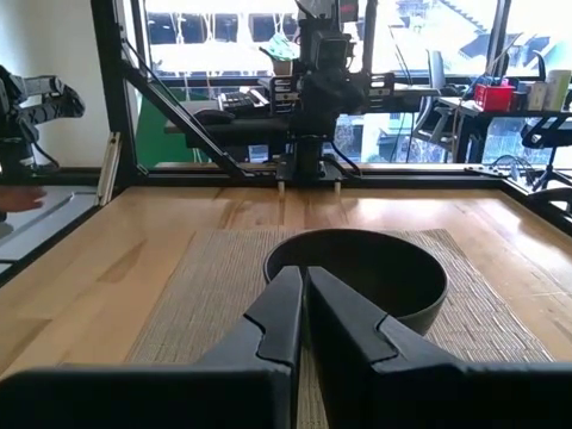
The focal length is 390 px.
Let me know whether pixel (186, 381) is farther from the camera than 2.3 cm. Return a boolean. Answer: true
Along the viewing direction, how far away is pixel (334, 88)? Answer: It's 54.5 cm away.
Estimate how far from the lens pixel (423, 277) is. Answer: Depth: 34.0 cm.
